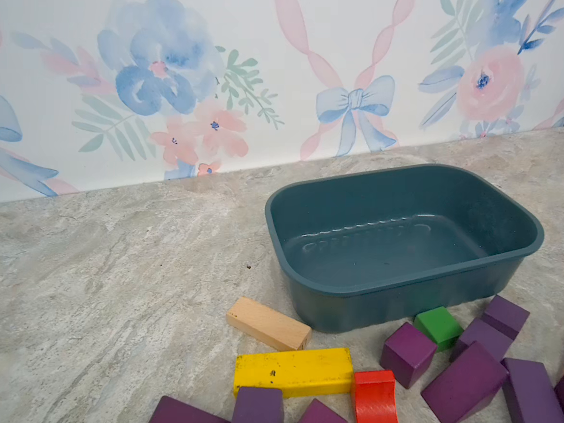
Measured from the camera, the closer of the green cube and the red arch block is the red arch block.
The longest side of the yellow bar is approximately 3.5 inches.
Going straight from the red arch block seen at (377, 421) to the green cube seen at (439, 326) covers 3.8 inches.
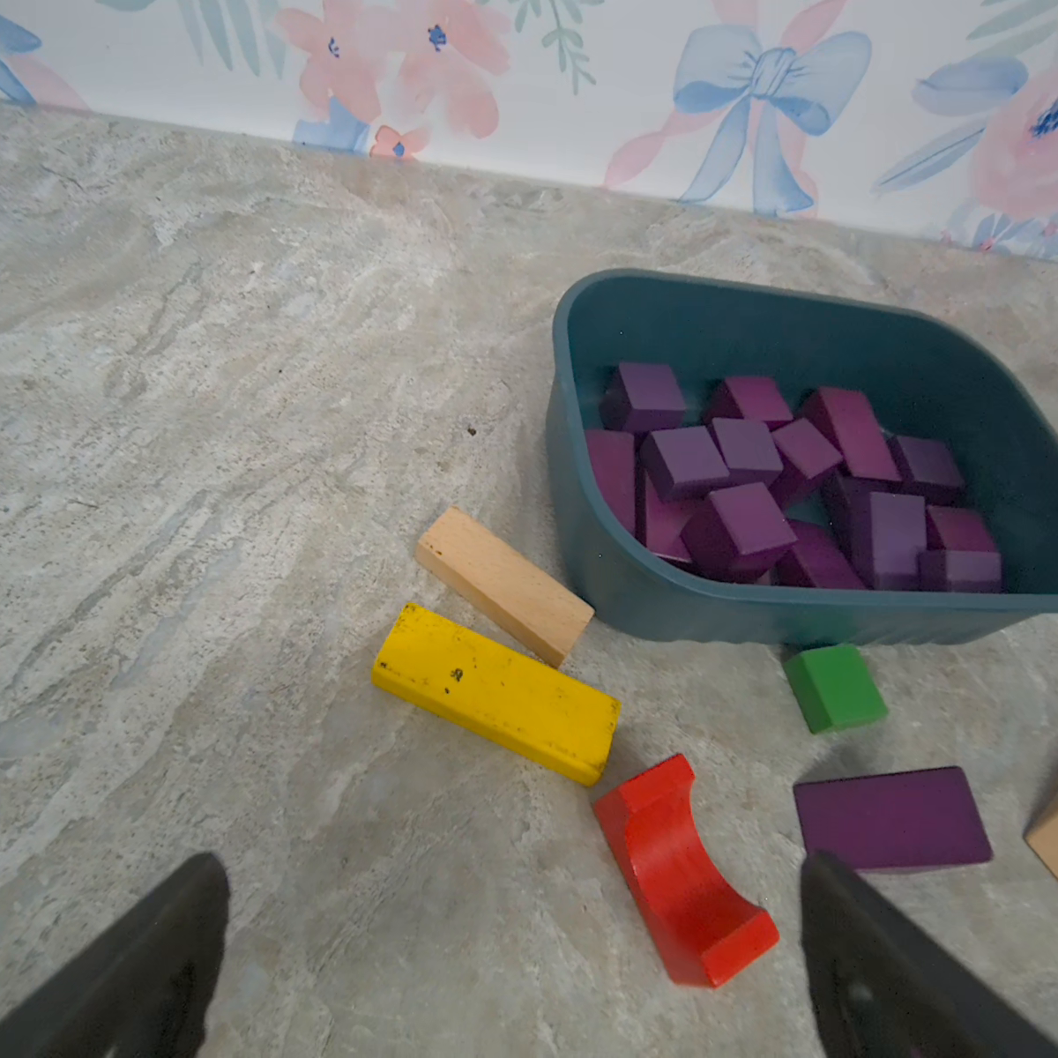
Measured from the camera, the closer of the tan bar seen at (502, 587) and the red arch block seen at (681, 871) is the red arch block.
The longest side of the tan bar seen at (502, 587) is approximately 2.9 inches.
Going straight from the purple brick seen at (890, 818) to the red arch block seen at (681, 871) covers 3.1 inches.
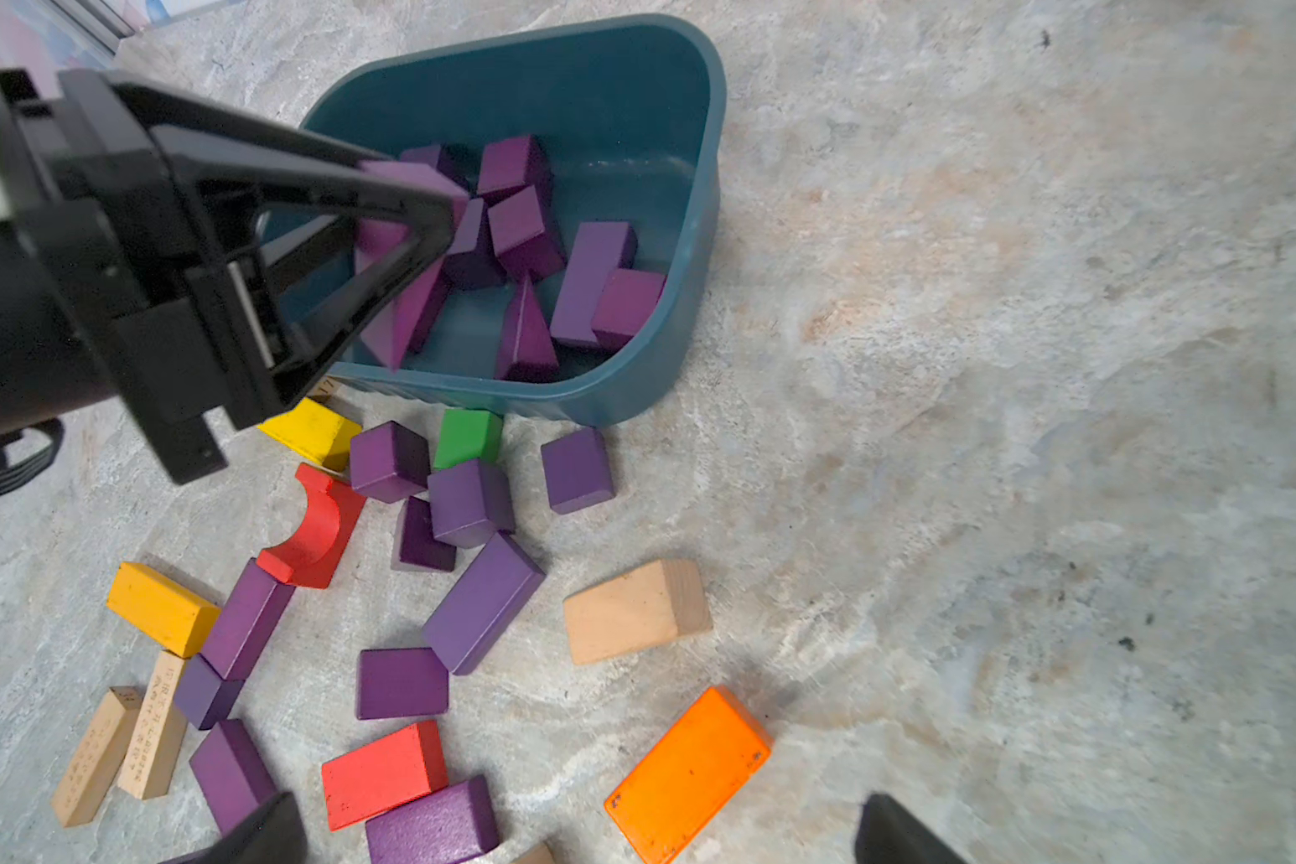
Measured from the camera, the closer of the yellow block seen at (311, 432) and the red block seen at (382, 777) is the red block.
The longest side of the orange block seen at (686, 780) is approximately 2.6 inches.
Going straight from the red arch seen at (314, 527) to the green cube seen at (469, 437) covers 4.4 inches.
